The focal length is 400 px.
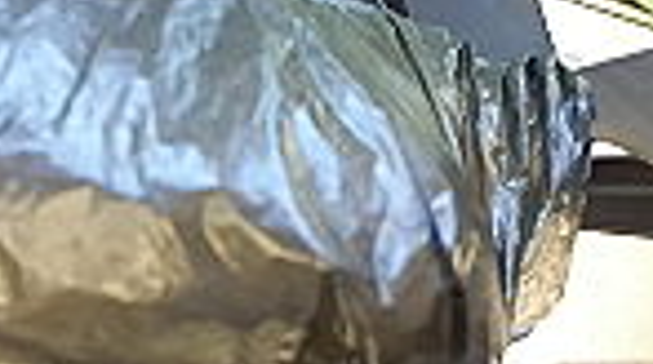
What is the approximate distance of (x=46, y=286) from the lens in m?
0.11

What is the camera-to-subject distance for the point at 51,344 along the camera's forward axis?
111mm

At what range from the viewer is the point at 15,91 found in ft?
0.35

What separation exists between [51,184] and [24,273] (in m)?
0.02

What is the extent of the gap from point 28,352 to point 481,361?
0.13 m

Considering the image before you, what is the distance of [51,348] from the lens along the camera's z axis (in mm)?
111

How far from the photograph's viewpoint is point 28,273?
105 millimetres

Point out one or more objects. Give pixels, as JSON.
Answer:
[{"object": "trash bag", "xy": [237, 179]}]

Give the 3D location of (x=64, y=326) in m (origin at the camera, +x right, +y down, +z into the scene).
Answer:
(-0.071, 0.039, 0.110)

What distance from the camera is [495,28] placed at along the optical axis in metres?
0.52

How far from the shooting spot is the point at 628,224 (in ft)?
0.50

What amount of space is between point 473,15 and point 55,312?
1.936 feet

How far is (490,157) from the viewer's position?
0.14 meters

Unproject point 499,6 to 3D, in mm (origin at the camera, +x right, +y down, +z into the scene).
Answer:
(242, -245, 560)
